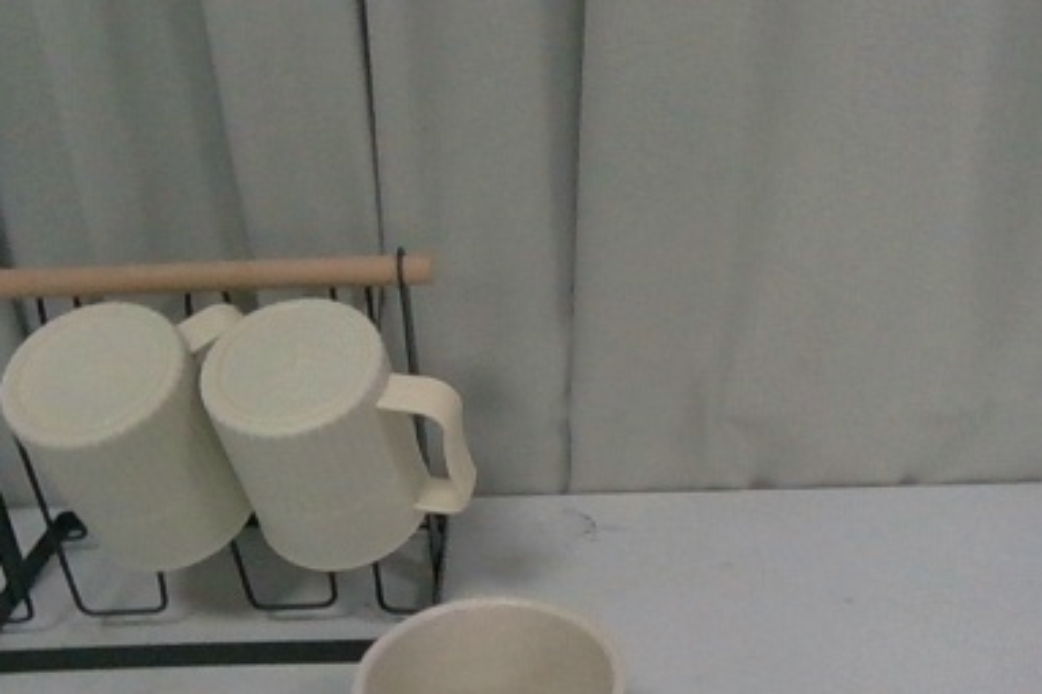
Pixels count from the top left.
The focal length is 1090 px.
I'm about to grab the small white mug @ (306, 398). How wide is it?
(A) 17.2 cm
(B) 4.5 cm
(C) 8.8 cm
(C) 8.8 cm

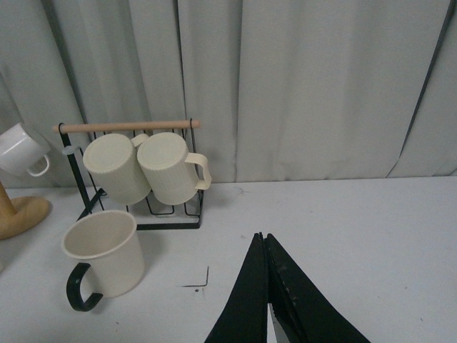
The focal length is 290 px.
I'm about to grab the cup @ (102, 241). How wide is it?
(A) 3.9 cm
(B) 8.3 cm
(B) 8.3 cm

